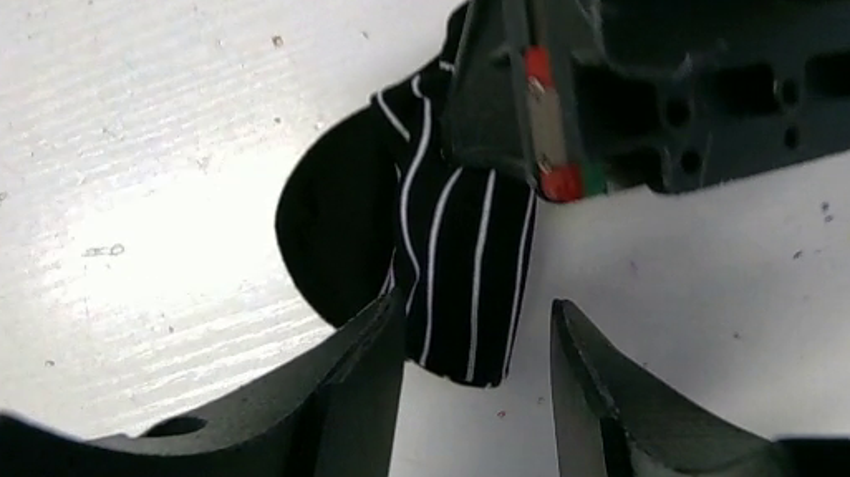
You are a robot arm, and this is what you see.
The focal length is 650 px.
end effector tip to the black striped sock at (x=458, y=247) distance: 0.031 metres.
